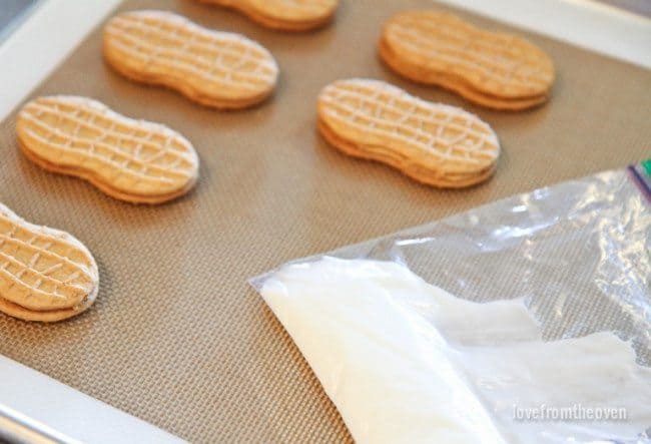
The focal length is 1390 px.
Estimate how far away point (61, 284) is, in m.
0.418
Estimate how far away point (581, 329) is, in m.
0.422
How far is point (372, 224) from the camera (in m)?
0.452
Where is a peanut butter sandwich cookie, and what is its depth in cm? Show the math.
Pixel: (407, 133)
Opposite edges: (318, 101), (495, 163)
Apparent size = sqrt((495 - 318)**2 + (163 - 101)**2) = 188 px
Physical size ~ 6.3 cm
Distance = focal length * physical size / apparent size = 1390 * 6.3 / 188 = 46.6 cm
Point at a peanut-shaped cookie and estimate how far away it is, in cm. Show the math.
Pixel: (106, 149)
Opposite edges: (18, 119), (196, 177)
Apparent size = sqrt((196 - 18)**2 + (177 - 119)**2) = 187 px
Physical size ~ 6.1 cm
Distance = focal length * physical size / apparent size = 1390 * 6.1 / 187 = 45.3 cm
